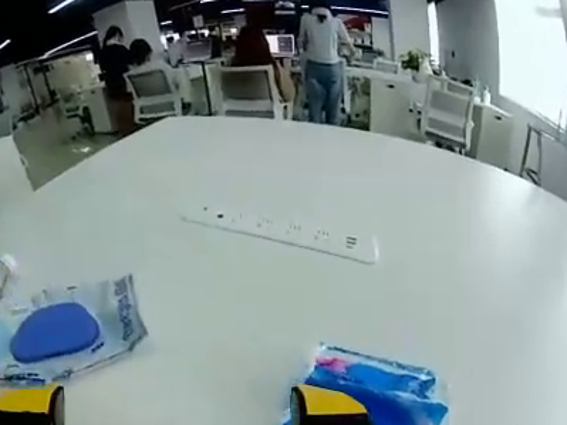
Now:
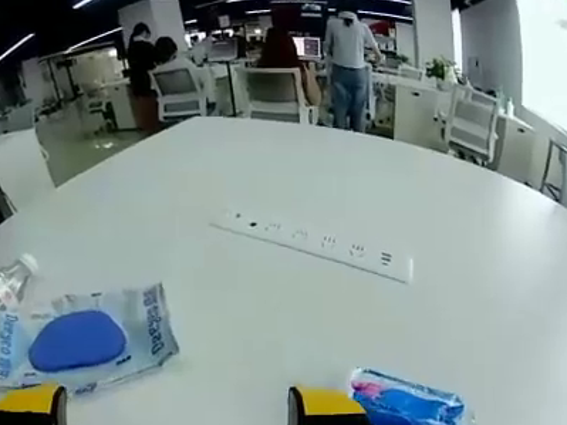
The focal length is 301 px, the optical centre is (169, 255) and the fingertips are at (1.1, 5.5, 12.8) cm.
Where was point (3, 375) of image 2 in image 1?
out of view
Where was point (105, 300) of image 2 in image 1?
[80, 292]
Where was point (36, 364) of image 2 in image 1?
[17, 356]
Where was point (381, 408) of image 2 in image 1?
[345, 380]
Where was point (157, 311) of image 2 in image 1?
[126, 300]
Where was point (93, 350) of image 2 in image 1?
[69, 339]
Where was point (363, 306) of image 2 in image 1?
[327, 287]
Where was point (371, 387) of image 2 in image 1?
[337, 362]
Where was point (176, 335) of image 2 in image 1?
[144, 320]
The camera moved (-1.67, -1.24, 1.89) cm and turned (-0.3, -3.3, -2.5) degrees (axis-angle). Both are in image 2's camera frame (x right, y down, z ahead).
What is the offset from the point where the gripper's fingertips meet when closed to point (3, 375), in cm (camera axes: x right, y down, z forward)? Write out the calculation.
In image 1: out of view, so can't triangulate
Depth ≈ 27.1 cm
Right of the camera ≈ -18.0 cm
Down from the camera ≈ 13.1 cm
From the fingertips = (right, down, depth) - fingertips = (-18.0, 13.1, 27.1) - (1.1, 5.5, 12.8) = (-19.1, 7.6, 14.3) cm
Between the fingers? no
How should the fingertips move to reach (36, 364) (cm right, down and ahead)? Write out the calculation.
In image 1: (17, 356)
Lens distortion: large, but it has little effect on this depth
With the camera's turn undone = (17, 356) rotated by (0.3, 3.3, 2.5) degrees = (34, 345)
Shift in y = 345 - 364 = -19 px
Pixels from centre = 345 - 255 = 90 px
Depth = (focal length * move down - pixels from centre * move ahead) / shift = (301 * (-1.24) - 90 * 1.89) / (-19) = (-373.24 - 170.1) / (-19) = -543.34 / (-19) = 28.6 cm
Right of the camera ≈ -14.4 cm
Down from the camera ≈ 11.7 cm
From the fingertips = (right, down, depth) - fingertips = (-14.4, 11.7, 28.6) - (1.1, 5.5, 12.8) = (-15.5, 6.2, 15.8) cm
Between the fingers? no
